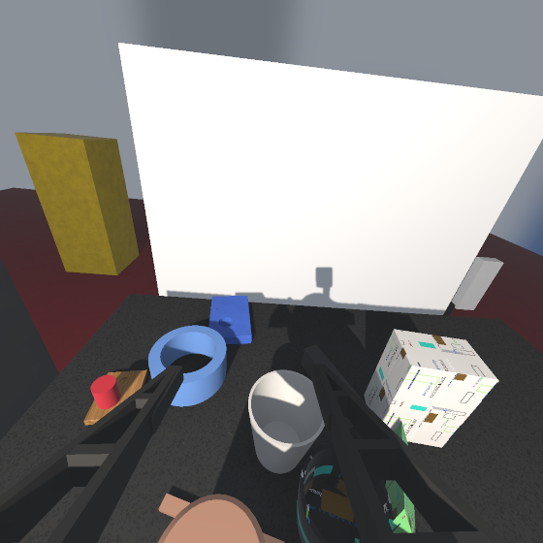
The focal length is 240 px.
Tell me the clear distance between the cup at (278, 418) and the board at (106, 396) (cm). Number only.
15
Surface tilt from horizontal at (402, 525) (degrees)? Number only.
89
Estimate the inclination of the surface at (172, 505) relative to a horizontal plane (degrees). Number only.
0
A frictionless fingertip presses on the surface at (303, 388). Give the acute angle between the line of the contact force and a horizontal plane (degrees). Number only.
9
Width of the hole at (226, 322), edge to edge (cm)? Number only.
3
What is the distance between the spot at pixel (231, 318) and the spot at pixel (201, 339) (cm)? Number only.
8
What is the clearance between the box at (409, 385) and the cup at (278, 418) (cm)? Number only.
8
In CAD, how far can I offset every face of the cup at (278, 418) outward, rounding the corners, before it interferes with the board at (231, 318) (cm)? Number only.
13
